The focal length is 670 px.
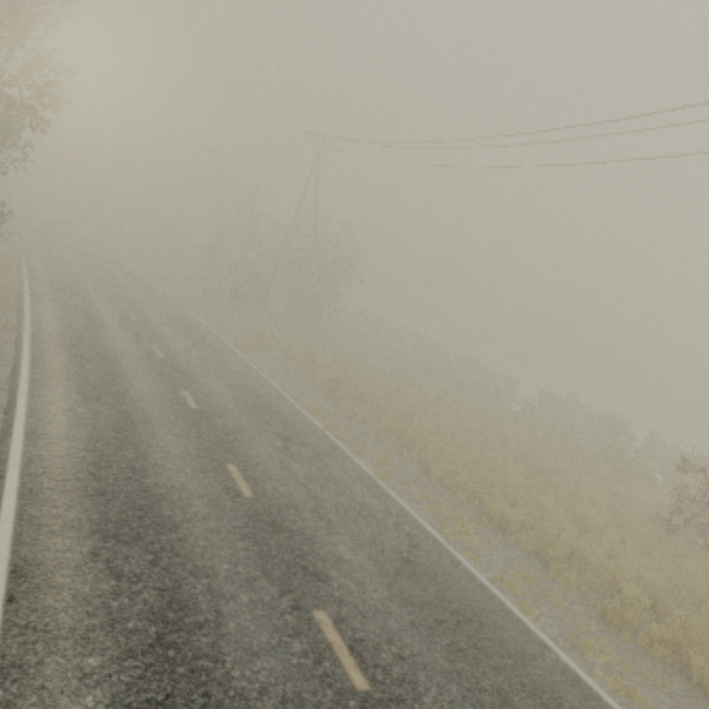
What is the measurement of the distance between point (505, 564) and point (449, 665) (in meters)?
4.67

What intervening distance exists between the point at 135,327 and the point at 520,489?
14432 millimetres

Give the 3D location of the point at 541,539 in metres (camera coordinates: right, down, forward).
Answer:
(3.90, 3.75, 14.03)

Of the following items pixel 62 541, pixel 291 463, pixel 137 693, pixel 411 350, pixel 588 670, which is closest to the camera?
pixel 137 693

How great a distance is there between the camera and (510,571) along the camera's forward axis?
12941 millimetres

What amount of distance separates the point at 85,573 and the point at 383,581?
4.14 meters

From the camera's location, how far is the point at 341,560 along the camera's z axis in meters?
10.7

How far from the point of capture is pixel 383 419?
2179 cm

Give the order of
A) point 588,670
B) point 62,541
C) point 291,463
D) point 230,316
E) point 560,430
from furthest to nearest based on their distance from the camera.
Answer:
point 230,316
point 560,430
point 291,463
point 588,670
point 62,541

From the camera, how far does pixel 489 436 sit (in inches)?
909

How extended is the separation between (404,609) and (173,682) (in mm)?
3648

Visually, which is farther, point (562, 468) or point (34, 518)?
point (562, 468)

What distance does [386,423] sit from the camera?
21.1 meters

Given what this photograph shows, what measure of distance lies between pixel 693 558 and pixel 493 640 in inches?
355

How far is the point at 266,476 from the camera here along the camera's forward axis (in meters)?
13.4

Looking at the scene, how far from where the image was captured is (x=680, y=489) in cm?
1782

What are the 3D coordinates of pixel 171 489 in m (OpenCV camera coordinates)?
(-2.93, 2.15, 11.63)

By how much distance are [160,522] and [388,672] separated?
405 cm

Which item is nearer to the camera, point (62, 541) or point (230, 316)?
point (62, 541)

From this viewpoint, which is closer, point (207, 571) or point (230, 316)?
point (207, 571)

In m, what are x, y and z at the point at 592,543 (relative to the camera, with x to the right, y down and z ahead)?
(5.43, 4.23, 15.35)

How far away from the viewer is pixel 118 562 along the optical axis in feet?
29.7
